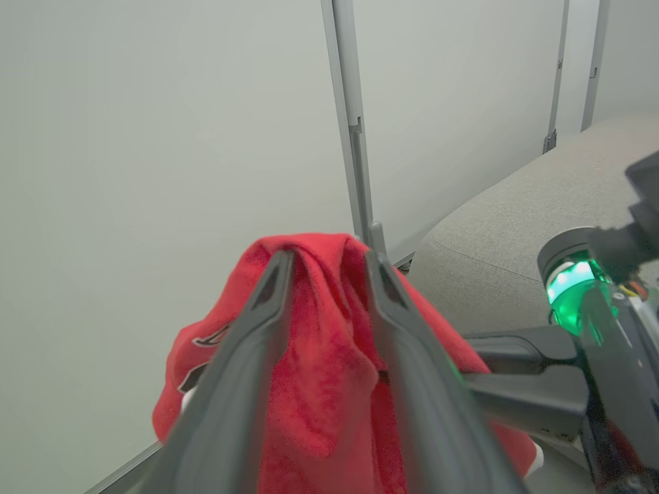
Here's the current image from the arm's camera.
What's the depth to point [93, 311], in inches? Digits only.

19.5

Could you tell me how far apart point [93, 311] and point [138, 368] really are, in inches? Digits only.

5.1

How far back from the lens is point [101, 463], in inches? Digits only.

22.5

